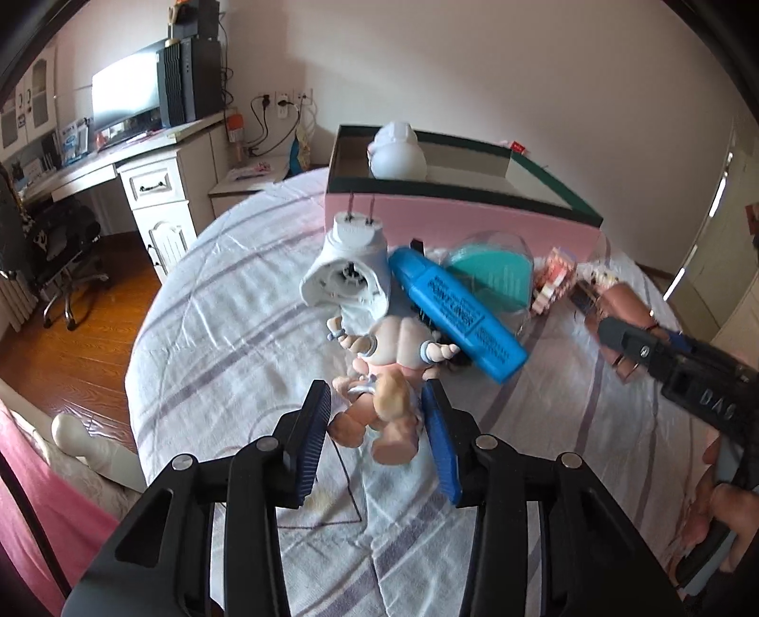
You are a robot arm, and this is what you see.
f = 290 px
For a two-finger grasp, how wide is the blue marker (mm)? Digits only.
=> 24
Which is nearer to us in this shot, the blue marker or the small doll located at [399, 354]?
=> small doll
distance from the striped white cloth located at [230, 350] to the blue marker located at [428, 285] (mm)? Digits only.
=> 115
